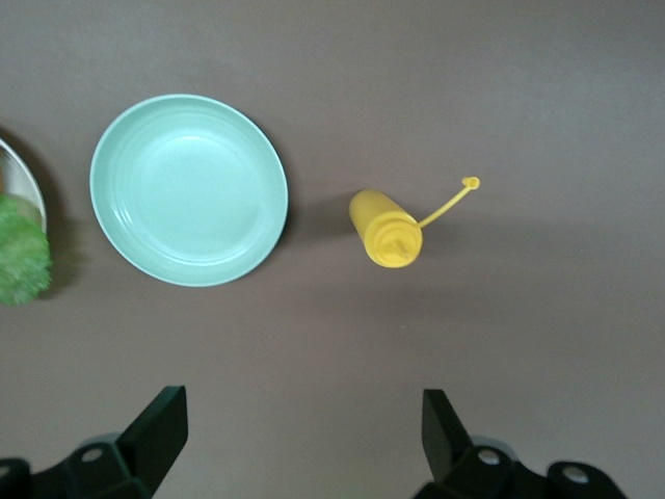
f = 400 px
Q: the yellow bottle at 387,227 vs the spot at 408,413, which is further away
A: spot at 408,413
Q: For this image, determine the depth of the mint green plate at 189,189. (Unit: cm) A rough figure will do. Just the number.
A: 43
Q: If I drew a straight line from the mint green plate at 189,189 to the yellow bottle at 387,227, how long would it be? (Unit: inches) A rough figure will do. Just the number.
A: 9
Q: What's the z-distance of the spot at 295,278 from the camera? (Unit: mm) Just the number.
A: 479
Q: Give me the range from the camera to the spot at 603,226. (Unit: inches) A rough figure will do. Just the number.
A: 19
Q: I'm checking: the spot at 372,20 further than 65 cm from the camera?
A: no
